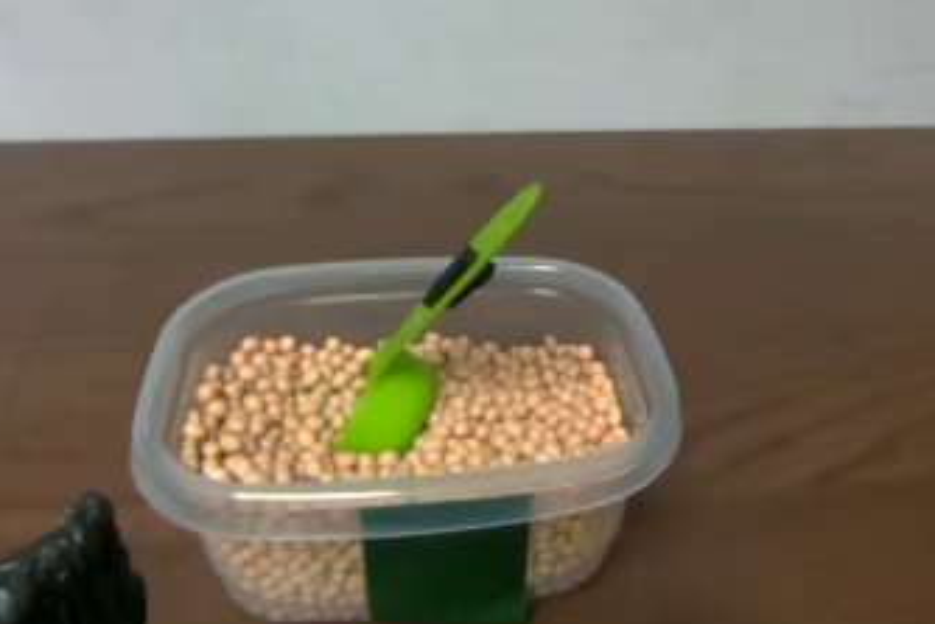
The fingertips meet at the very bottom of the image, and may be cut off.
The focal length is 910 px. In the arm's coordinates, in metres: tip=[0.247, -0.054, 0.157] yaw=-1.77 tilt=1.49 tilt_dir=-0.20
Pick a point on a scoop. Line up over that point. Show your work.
Scoop: at (396, 404)
Going straight down, the gripper lands: below the picture
Gap right in the picture ≈ -0.055 m
Gap up in the picture ≈ 0.176 m
Picture right, in the arm's axes = (cos(yaw), sin(yaw)) = (cos(-1.77), sin(-1.77)) = (-0.198, -0.980)
Picture up, in the arm's axes = (-sin(yaw), cos(yaw)) = (0.980, -0.198)
Move = gap right × picture right + gap up × picture up = -0.055 × (-0.198, -0.980) + 0.176 × (0.980, -0.198) = (0.183, 0.019) m
Target = tip + move = (0.247, -0.054) + (0.183, 0.019) = (0.430, -0.035) m
Distance to move = √(0.183² + 0.019²) = 0.184 m
Lined up already (within 0.02 m)? 0.184 ≥ 0.02, so no
